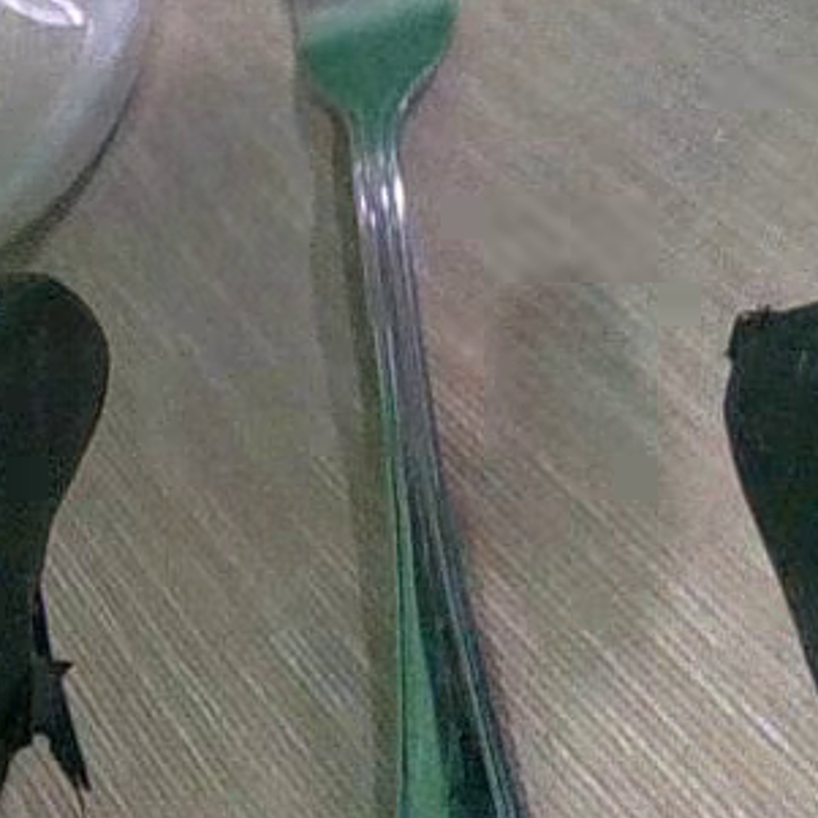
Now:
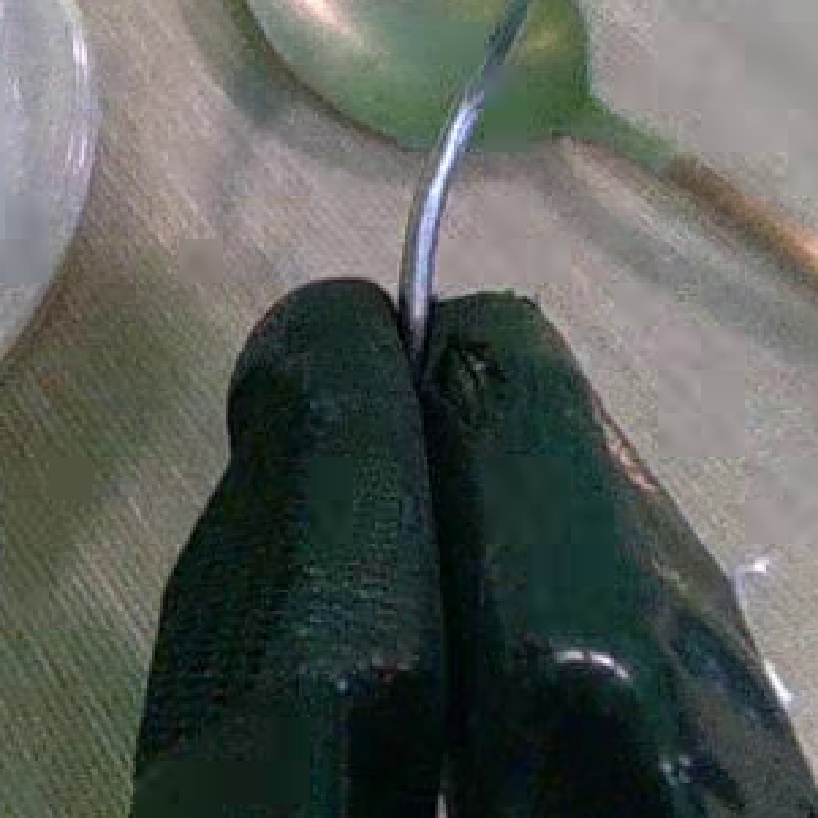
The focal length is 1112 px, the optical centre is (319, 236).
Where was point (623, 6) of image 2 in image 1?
out of view
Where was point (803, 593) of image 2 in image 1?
[816, 172]
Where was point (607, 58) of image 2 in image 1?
out of view
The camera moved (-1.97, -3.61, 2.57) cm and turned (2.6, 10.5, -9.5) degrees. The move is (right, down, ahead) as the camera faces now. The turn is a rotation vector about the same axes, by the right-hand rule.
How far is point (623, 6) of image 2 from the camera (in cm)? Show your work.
Same point in image 1: out of view, so can't triangulate
Depth by eye ≈ 17.1 cm
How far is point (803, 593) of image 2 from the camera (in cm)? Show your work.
Same point in image 1: (816, 172)
Lens distortion: small
With the camera's turn undone = (816, 172) rotated by (-2.6, -10.5, 9.5) degrees = (588, 286)
Shift in y = 286 - 593 = -307 px
Pixels from centre = 286 - 236 = 50 px
Depth = (focal length × move down - pixels from centre × move ahead) / shift = (1112 × (-3.61) - 50 × 2.57) / (-307) = (-4014.32 - 128.5) / (-307) = -4142.82 / (-307) = 13.5 cm
